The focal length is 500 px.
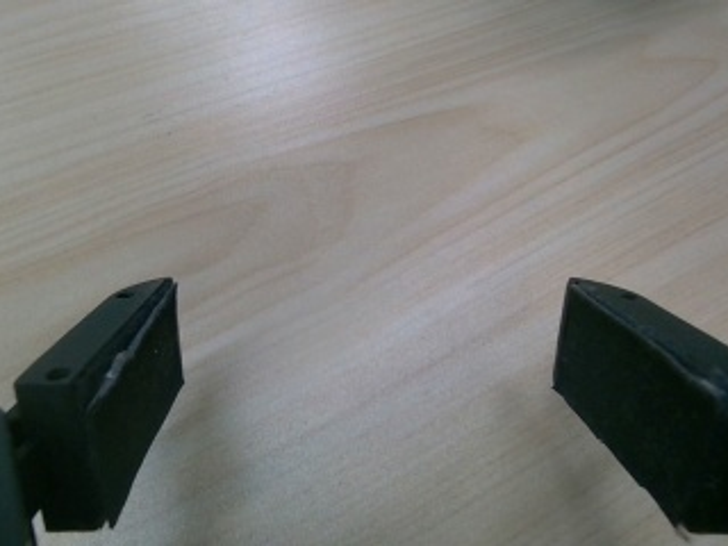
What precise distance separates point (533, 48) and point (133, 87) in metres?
0.139

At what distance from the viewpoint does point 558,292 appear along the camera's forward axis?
13.1cm

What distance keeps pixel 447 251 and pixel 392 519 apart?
67 mm

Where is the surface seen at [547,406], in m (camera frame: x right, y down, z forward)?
(0.041, 0.030, 0.116)

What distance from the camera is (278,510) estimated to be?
0.101 metres

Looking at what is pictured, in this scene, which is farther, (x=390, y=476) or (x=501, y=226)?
(x=501, y=226)

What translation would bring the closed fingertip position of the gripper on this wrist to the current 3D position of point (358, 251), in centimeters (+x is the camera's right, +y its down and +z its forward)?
(-0.1, -1.3, 1.9)

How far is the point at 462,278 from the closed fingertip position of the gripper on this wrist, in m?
0.032

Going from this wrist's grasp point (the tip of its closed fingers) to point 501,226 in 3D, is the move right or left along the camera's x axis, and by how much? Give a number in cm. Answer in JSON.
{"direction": "right", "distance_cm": 3.9}

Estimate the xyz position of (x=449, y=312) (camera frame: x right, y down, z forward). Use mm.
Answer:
(21, 10, 126)

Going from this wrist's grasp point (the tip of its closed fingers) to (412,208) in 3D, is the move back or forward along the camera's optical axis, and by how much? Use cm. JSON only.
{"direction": "forward", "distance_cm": 2.7}

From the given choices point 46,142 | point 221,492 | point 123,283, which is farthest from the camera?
point 46,142

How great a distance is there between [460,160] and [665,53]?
93 millimetres

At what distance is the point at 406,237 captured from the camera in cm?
13.6

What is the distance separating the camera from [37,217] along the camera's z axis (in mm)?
131

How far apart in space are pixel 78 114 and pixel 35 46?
0.043 metres

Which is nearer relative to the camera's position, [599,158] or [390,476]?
[390,476]

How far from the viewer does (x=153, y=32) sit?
6.80 inches

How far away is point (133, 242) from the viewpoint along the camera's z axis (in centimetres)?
12.9

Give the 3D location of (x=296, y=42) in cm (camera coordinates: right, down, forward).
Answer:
(-2.4, -8.3, 17.4)

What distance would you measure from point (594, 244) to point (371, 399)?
7.5 cm

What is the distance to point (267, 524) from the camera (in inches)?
3.90

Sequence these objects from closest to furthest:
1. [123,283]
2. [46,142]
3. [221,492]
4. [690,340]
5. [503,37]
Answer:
1. [690,340]
2. [221,492]
3. [123,283]
4. [46,142]
5. [503,37]

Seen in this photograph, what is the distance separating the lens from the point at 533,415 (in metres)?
0.115

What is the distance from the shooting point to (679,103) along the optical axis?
0.556 ft

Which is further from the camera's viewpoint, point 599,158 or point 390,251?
point 599,158

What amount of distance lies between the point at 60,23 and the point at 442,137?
14.7cm
